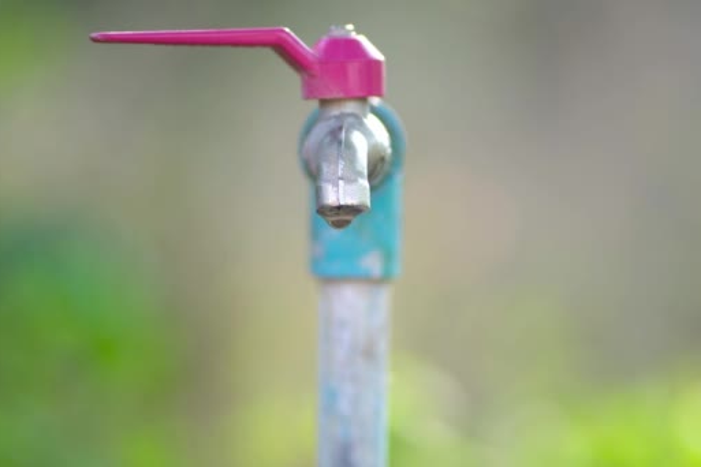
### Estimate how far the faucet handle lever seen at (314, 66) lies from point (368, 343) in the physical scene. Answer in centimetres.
9.7

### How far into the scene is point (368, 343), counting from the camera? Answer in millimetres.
558

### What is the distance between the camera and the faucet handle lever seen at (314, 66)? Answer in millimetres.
520

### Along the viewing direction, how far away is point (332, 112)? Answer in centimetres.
52.3

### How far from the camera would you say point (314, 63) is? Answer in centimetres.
51.9

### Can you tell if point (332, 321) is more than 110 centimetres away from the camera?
No.

